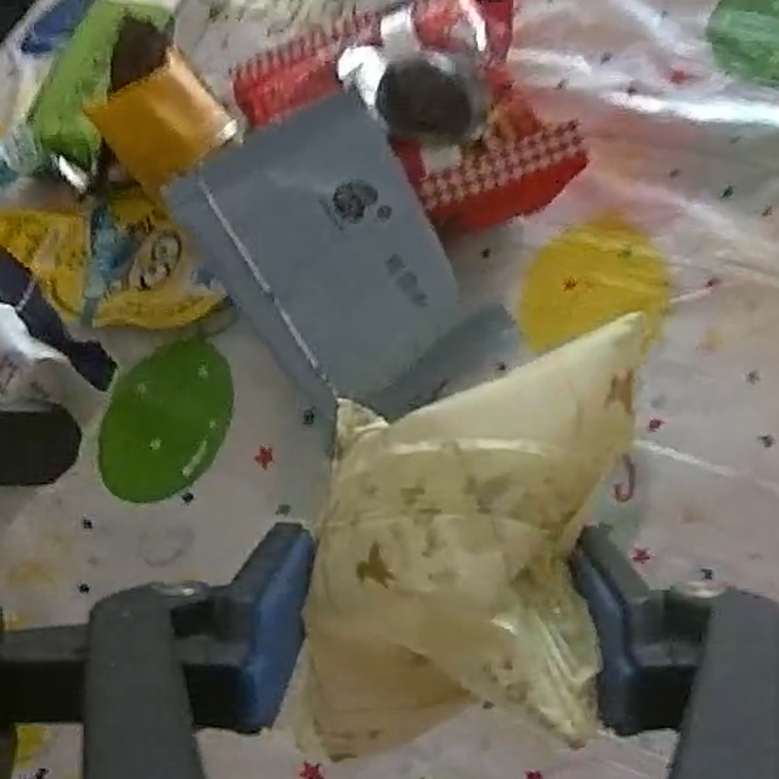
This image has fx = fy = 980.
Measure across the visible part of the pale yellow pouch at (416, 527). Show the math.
Physical size ≈ 3.3 cm
Endpoints: (322, 516), (571, 547)
Size in the image = √((571 - 322)² + (547 - 516)²) = 251 px
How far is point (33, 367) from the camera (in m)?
0.20
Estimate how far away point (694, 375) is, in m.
0.25
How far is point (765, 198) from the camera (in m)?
0.27
